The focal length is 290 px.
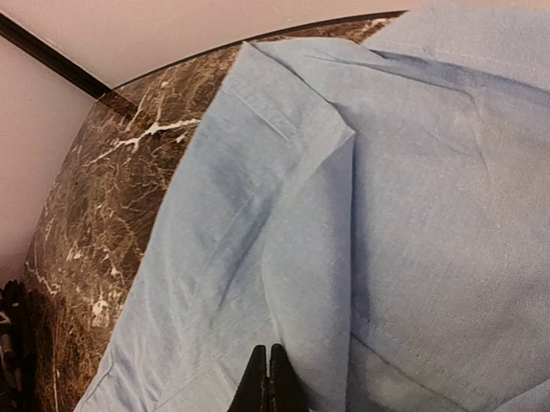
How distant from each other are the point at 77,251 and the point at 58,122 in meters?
0.389

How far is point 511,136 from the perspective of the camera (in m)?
0.072

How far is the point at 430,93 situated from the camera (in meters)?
0.091

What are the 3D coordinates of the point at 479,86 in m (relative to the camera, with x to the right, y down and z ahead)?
(0.076, -0.043, 0.080)

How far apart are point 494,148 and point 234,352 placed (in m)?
0.120

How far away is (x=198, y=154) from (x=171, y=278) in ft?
0.213

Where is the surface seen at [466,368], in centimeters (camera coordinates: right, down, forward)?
(5.6, 4.5, 6.0)

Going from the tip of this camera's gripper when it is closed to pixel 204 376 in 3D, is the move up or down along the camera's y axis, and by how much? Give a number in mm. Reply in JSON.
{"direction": "down", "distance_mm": 20}

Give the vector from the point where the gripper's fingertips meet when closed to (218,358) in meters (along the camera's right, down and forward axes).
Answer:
(-0.020, 0.010, 0.015)

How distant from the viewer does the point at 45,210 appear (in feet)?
1.413

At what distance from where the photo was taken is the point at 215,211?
13.3 cm

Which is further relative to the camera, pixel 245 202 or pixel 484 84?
pixel 245 202

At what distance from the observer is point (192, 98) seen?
0.746ft

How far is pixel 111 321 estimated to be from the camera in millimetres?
177

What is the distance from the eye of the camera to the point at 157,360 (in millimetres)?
130

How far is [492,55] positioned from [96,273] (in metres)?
0.286

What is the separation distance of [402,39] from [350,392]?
0.434 ft

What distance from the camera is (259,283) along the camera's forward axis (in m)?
0.111

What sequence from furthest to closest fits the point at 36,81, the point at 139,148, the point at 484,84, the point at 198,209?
the point at 36,81 → the point at 139,148 → the point at 198,209 → the point at 484,84

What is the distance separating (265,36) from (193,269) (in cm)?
21.2

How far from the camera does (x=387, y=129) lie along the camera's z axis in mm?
98

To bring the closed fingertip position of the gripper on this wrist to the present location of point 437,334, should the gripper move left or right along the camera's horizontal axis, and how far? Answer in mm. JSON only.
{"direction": "right", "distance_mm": 49}

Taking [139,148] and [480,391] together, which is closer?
[480,391]

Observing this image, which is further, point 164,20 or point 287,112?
point 164,20

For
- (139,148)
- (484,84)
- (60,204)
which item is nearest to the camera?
(484,84)

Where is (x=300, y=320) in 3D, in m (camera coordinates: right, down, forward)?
(0.011, 0.036, 0.089)

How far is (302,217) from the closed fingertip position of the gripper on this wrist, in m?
0.050
